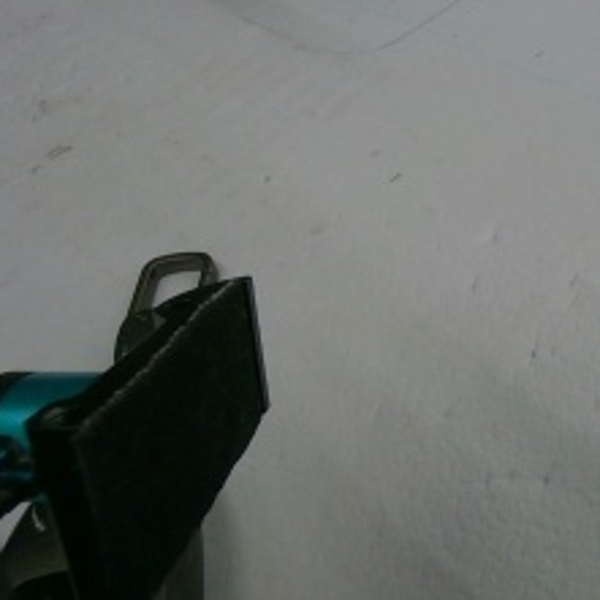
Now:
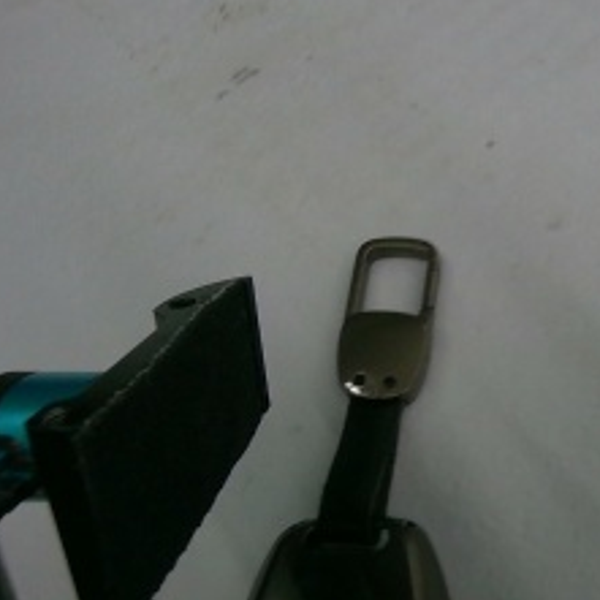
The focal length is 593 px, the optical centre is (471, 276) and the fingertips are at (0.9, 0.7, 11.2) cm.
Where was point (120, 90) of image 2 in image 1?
out of view
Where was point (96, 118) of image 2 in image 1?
out of view
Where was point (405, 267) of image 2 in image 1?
[184, 277]
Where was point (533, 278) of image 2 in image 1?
[296, 270]
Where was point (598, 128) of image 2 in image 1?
[356, 156]
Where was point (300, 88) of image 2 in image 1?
[107, 156]
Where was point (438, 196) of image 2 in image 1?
[220, 221]
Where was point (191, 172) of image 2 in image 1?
[1, 231]
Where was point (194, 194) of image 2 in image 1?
[2, 248]
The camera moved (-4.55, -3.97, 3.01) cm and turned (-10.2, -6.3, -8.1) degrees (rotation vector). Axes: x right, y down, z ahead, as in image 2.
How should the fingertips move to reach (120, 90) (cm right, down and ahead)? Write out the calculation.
In image 1: out of view, so can't triangulate
Estimated depth ≈ 18.6 cm
Right of the camera = (x - centre x) · depth / focal length = (120 - 471) · 18.6 / 593 = -11.0 cm
Down from the camera = (y - centre y) · depth / focal length = (90 - 276) · 18.6 / 593 = -5.8 cm
Offset = (right, down, depth) - fingertips = (-11.0, -5.8, 18.6) - (0.9, 0.7, 11.2) = (-11.9, -6.5, 7.4) cm
Between the fingers? no
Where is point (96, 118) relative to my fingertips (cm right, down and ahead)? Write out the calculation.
In image 1: out of view, so can't triangulate
Estimated depth ≈ 18.1 cm
Right of the camera ≈ -11.6 cm
Down from the camera ≈ -4.9 cm
Offset = (right, down, depth) - fingertips = (-11.6, -4.9, 18.1) - (0.9, 0.7, 11.2) = (-12.5, -5.6, 6.9) cm
Between the fingers? no
